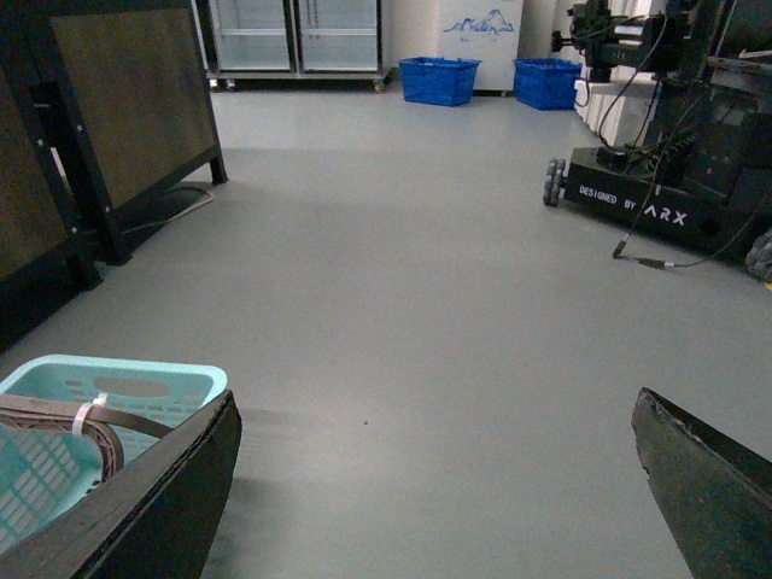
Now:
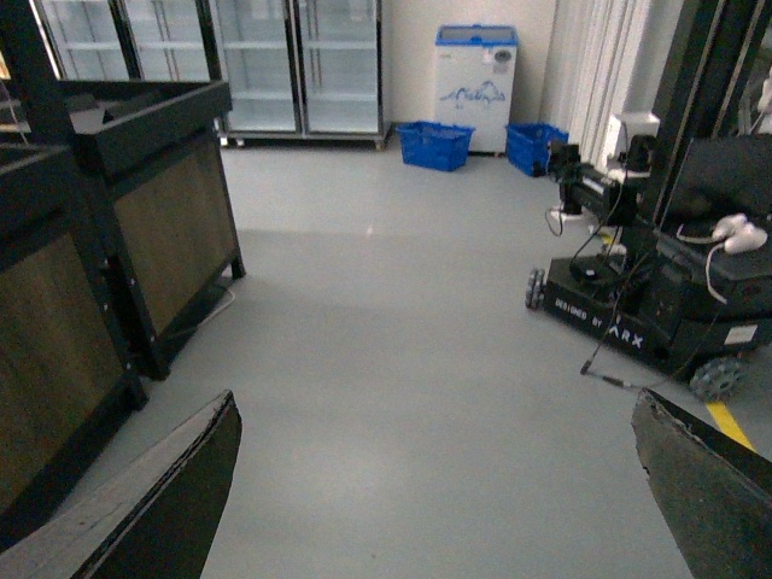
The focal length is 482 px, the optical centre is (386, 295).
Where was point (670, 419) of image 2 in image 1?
on the gripper
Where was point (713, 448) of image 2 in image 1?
on the gripper
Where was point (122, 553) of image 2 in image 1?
on the gripper
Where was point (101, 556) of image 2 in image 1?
on the gripper
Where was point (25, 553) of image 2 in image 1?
on the gripper
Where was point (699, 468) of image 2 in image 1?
on the gripper
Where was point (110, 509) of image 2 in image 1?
on the gripper
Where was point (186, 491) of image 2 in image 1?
on the gripper
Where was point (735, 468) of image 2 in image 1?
on the gripper
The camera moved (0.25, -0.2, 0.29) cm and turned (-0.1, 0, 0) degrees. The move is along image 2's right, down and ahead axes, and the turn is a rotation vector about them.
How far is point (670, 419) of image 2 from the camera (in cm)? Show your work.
Same point in image 1: it moves with the camera, so can't triangulate
Depth by eye: about 8.8 cm
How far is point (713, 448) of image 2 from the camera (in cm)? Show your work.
Same point in image 1: it moves with the camera, so can't triangulate
Depth by eye: about 7.9 cm
